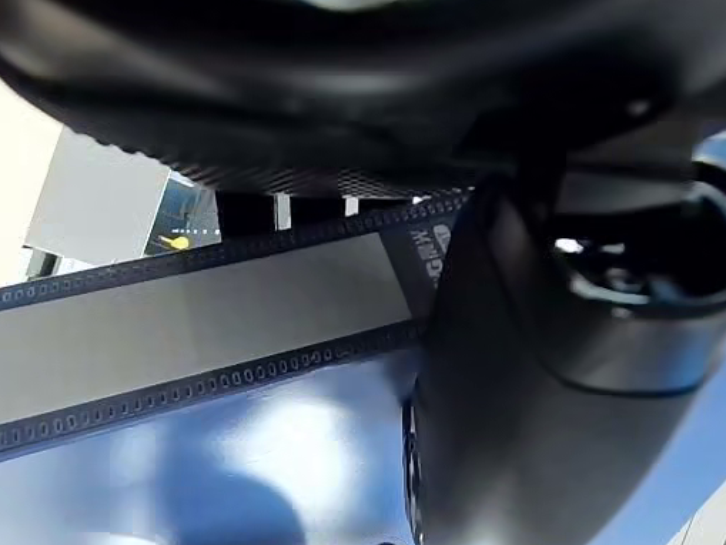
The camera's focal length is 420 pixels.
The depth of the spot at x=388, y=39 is 1.8 inches.
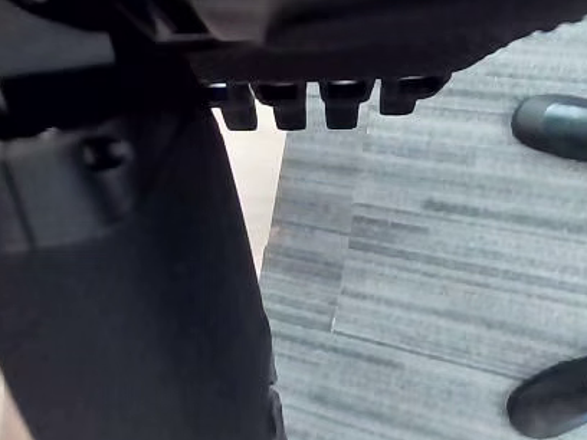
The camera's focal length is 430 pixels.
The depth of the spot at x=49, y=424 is 2.5 inches.
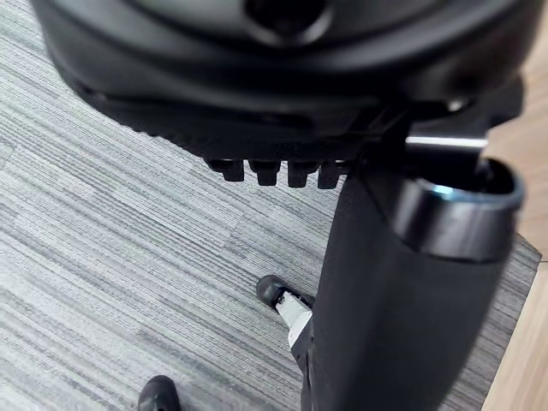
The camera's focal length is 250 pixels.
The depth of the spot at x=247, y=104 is 1.8 inches.
